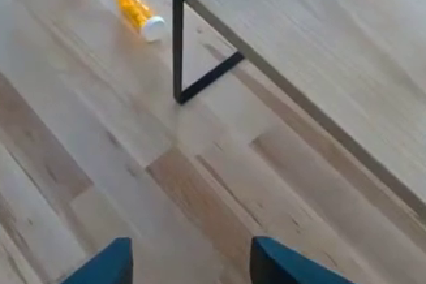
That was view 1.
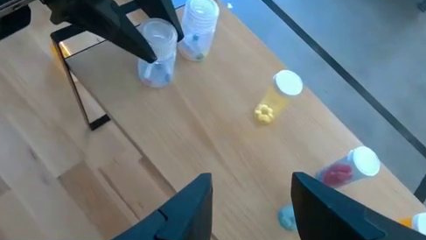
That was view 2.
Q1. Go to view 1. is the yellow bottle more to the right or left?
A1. left

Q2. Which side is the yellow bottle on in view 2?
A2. right

